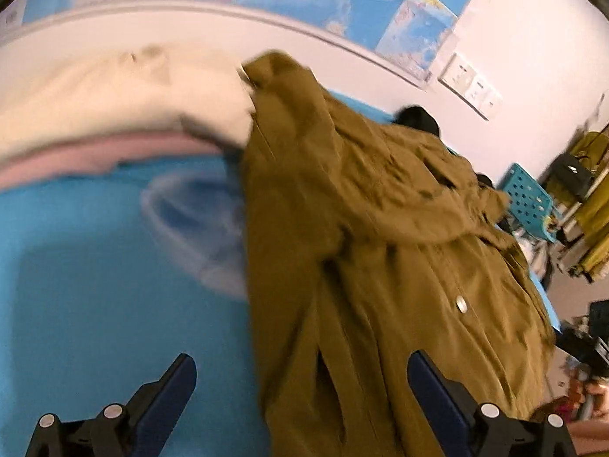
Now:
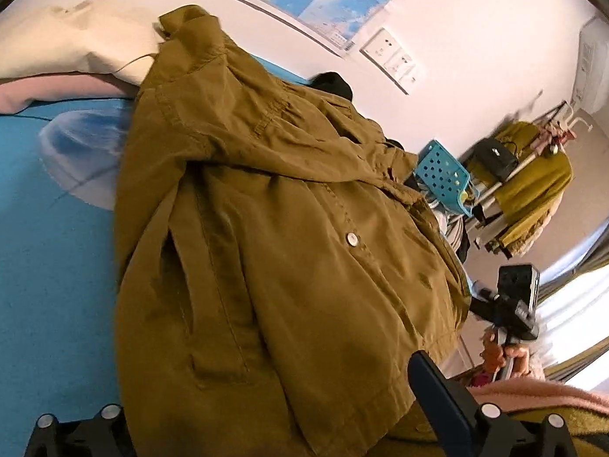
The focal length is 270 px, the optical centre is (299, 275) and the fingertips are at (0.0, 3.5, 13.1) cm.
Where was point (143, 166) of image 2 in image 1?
[272, 254]
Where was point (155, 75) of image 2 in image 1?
[260, 140]
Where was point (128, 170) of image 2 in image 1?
[256, 257]
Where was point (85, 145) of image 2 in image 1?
[197, 219]
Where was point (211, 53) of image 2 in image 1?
[316, 115]
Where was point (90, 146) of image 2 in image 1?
[203, 221]
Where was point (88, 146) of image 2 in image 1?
[200, 221]
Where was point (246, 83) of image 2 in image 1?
[348, 137]
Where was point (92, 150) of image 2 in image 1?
[207, 226]
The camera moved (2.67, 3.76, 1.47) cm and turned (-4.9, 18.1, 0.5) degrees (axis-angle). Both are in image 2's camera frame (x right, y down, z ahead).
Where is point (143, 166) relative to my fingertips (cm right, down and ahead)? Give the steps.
Match in image 1: (272, 254)
Lens distortion: too large to triangulate
Depth ≈ 12.7 cm
Right of the camera ≈ -9.0 cm
Down from the camera ≈ -6.3 cm
From the fingertips = (right, down, depth) - fingertips = (-9.0, -6.3, 12.7) - (0.0, 3.5, 13.1) = (-9.0, -9.8, -0.4) cm
Between the fingers? no
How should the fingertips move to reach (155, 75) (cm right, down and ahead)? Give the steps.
Match in image 1: (260, 140)
Lens distortion: too large to triangulate
Depth ≈ 14.9 cm
Right of the camera ≈ -11.7 cm
Down from the camera ≈ -16.2 cm
From the fingertips = (right, down, depth) - fingertips = (-11.7, -16.2, 14.9) - (0.0, 3.5, 13.1) = (-11.7, -19.7, 1.8) cm
Between the fingers? no
